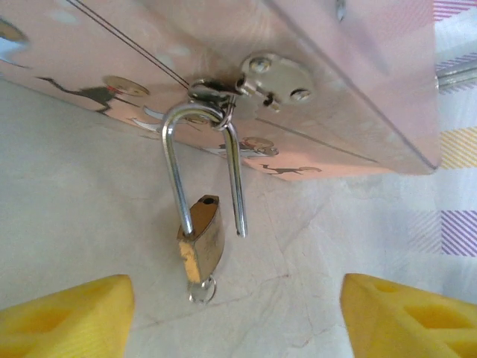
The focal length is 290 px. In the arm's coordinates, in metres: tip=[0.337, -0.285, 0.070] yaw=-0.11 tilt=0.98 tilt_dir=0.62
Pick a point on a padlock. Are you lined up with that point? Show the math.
Padlock: at (203, 242)
Going straight down, the gripper lands at: (152, 273)
Gap right in the picture ≈ 0.010 m
Gap up in the picture ≈ 0.013 m
Picture right, in the arm's axes = (cos(yaw), sin(yaw)) = (cos(-0.11), sin(-0.11)) = (0.994, -0.110)
Picture up, in the arm's axes = (-sin(yaw), cos(yaw)) = (0.110, 0.994)
Move = gap right · picture right + gap up · picture up = 0.010 · (0.994, -0.110) + 0.013 · (0.110, 0.994) = (0.011, 0.012) m
New position = tip + move = (0.337, -0.285) + (0.011, 0.012) = (0.348, -0.273) m
Length of the move = √(0.011² + 0.012²) = 0.016 m
Lined up (within 0.02 m)? 0.016 < 0.02, so yes
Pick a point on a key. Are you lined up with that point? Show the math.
Key: at (203, 289)
Going straight down, the gripper lands at: (152, 273)
Gap right in the picture ≈ 0.028 m
Gap up in the picture ≈ -0.012 m
Picture right, in the arm's axes = (cos(yaw), sin(yaw)) = (cos(-0.11), sin(-0.11)) = (0.994, -0.110)
Picture up, in the arm's axes = (-sin(yaw), cos(yaw)) = (0.110, 0.994)
Move = gap right · picture right + gap up · picture up = 0.028 · (0.994, -0.110) + (-0.012) · (0.110, 0.994) = (0.027, -0.015) m
New position = tip + move = (0.337, -0.285) + (0.027, -0.015) = (0.364, -0.300) m
Length of the move = √(0.027² + (-0.015)²) = 0.031 m
Lined up (within 0.02 m)? 0.031 ≥ 0.02, so no
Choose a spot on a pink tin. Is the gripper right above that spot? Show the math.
Pink tin: at (350, 83)
Going straight down, the gripper lands at: (152, 273)
Gap right in the picture ≈ 0.004 m
Gap up in the picture ≈ 0.058 m
Picture right, in the arm's axes = (cos(yaw), sin(yaw)) = (cos(-0.11), sin(-0.11)) = (0.994, -0.110)
Picture up, in the arm's axes = (-sin(yaw), cos(yaw)) = (0.110, 0.994)
Move = gap right · picture right + gap up · picture up = 0.004 · (0.994, -0.110) + 0.058 · (0.110, 0.994) = (0.010, 0.057) m
New position = tip + move = (0.337, -0.285) + (0.010, 0.057) = (0.347, -0.228) m
Length of the move = √(0.010² + 0.057²) = 0.058 m
Lined up (within 0.02 m)? 0.058 ≥ 0.02, so no
